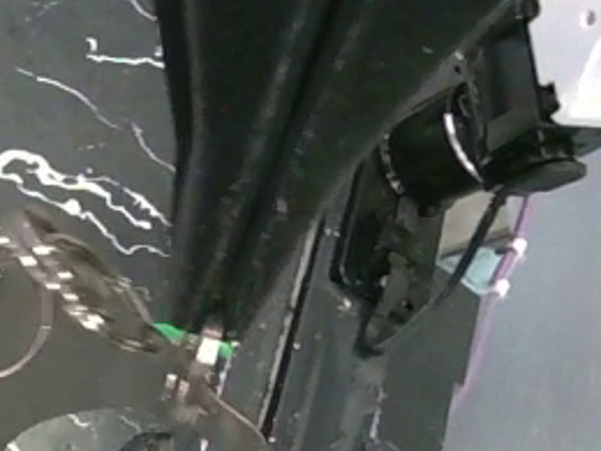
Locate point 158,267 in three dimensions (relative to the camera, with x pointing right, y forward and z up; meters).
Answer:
(-0.069, 0.443, -0.021)

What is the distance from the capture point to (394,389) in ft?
1.702

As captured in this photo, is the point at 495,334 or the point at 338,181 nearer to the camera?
the point at 338,181

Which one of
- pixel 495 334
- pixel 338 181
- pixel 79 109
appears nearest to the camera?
pixel 338 181

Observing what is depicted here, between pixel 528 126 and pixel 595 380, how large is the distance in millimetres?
267

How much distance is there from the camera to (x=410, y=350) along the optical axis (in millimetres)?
536

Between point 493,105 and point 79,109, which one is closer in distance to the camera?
point 79,109

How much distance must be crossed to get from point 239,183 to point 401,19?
0.031 meters

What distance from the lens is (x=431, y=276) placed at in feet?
1.820

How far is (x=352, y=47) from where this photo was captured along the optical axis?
103 millimetres

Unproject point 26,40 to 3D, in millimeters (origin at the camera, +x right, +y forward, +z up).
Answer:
(-129, 435, 86)

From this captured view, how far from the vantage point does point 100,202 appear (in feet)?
1.421

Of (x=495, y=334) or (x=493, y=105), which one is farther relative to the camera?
(x=495, y=334)

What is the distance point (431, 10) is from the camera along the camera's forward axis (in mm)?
99

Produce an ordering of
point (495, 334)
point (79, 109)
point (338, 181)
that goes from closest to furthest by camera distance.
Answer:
point (338, 181) → point (79, 109) → point (495, 334)

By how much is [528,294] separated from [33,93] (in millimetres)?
358

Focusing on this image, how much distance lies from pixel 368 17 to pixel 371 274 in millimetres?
431

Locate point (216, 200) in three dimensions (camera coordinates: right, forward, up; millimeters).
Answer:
(-11, 121, 3)

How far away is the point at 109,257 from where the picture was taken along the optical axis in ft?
1.399

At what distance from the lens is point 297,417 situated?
47.4cm

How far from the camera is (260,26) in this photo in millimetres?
101

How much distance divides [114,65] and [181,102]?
334 millimetres

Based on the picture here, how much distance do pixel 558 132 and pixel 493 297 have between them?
0.539 ft
